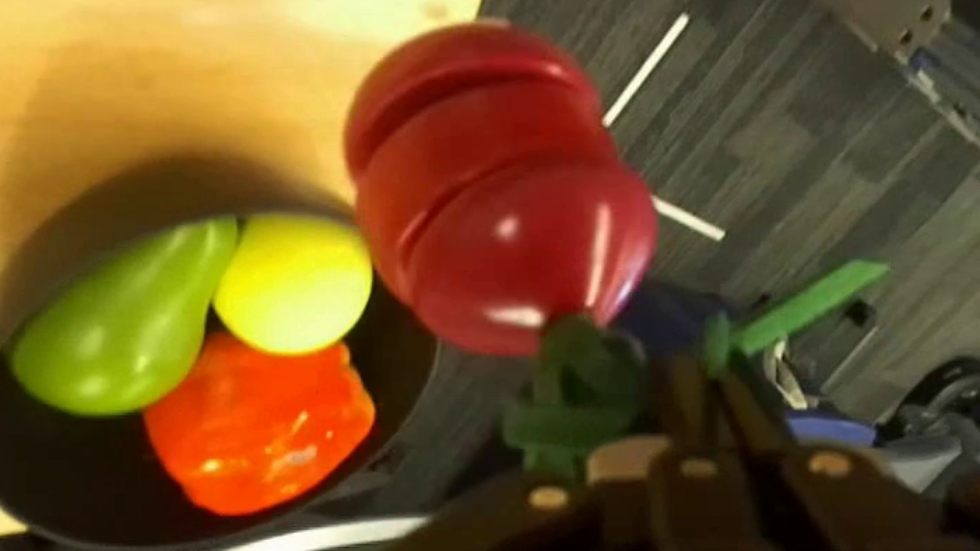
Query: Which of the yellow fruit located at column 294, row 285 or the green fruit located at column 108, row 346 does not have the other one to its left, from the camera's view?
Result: the green fruit
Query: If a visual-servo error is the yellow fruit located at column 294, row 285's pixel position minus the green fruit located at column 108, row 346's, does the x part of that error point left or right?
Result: right
